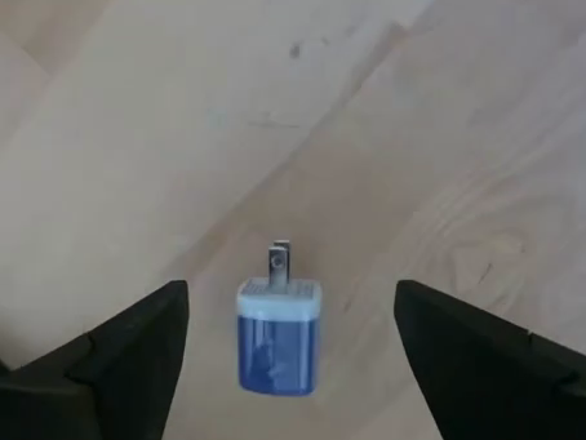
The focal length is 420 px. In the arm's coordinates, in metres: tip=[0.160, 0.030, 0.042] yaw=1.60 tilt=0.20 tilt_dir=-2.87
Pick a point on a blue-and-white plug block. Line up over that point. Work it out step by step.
Blue-and-white plug block: pixel (279, 340)
Where the gripper would land: (285, 256)
Error right in the picture ≈ -0.003 m
Error up in the picture ≈ -0.023 m
Picture right, in the arm's axes = (cos(yaw), sin(yaw)) = (cos(1.60), sin(1.60)) = (-0.029, 1.000)
Picture up, in the arm's axes = (-sin(yaw), cos(yaw)) = (-1.000, -0.029)
Move = error right × picture right + error up × picture up = -0.003 × (-0.029, 1.000) + (-0.023) × (-1.000, -0.029) = (0.023, -0.002) m
Target = tip + move = (0.160, 0.030) + (0.023, -0.002) = (0.183, 0.028) m
Distance to move = √(0.023² + (-0.002)²) = 0.023 m
Lined up to begin with (within 0.02 m)? 0.023 ≥ 0.02, so no
